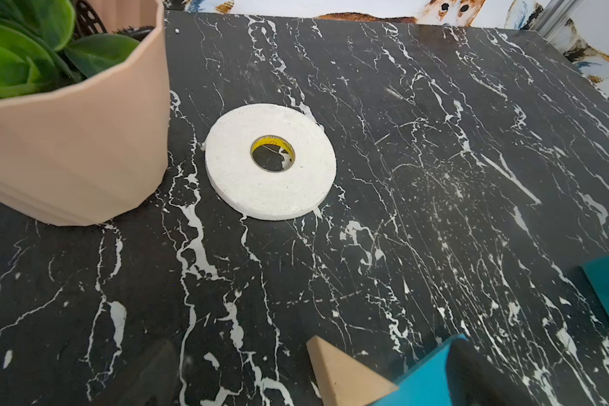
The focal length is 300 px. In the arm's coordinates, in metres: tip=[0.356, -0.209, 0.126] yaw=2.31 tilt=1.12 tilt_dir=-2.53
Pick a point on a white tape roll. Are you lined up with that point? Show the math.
White tape roll: pixel (269, 162)
Spot straight below the gripper: (267, 387)
Offset right in the image ≈ -0.013 m
Offset up in the image ≈ 0.169 m
Image right, in the arm's axes = (cos(yaw), sin(yaw)) = (cos(2.31), sin(2.31)) = (-0.674, 0.739)
Image up, in the arm's axes = (-sin(yaw), cos(yaw)) = (-0.739, -0.674)
Move = offset right × image right + offset up × image up = -0.013 × (-0.674, 0.739) + 0.169 × (-0.739, -0.674) = (-0.116, -0.124) m
New position = tip + move = (0.356, -0.209) + (-0.116, -0.124) = (0.240, -0.333) m
Length of the move = √((-0.116)² + (-0.124)²) = 0.170 m
Lined up (within 0.02 m)? 0.170 ≥ 0.02, so no
